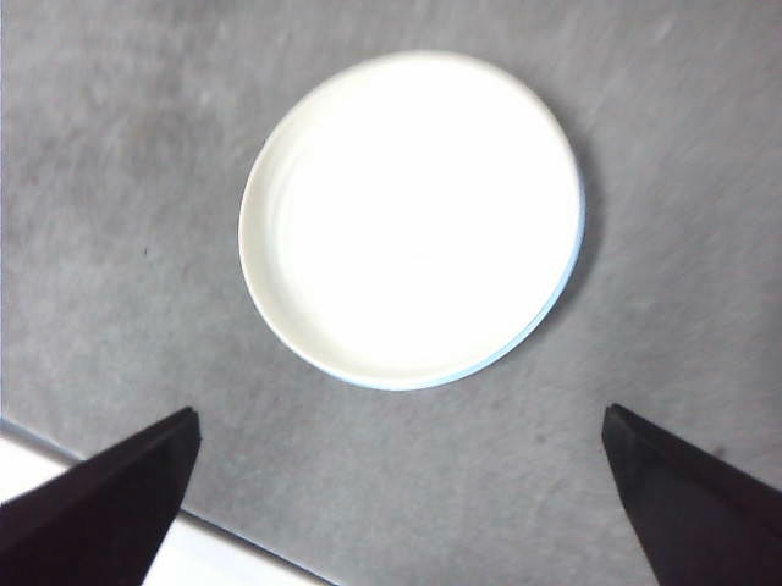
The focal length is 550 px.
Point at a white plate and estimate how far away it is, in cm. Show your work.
Location: (409, 214)
Edge pixels: (280, 337), (543, 104)
Span in the image = sqrt((543 - 280)**2 + (337 - 104)**2) = 351 px
Actual span ~ 20.5 cm
Depth = focal length * actual span / span in the image = 550 * 20.5 / 351 = 32.1 cm
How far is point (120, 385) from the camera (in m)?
0.387
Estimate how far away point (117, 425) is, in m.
0.379
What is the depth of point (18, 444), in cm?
40.7
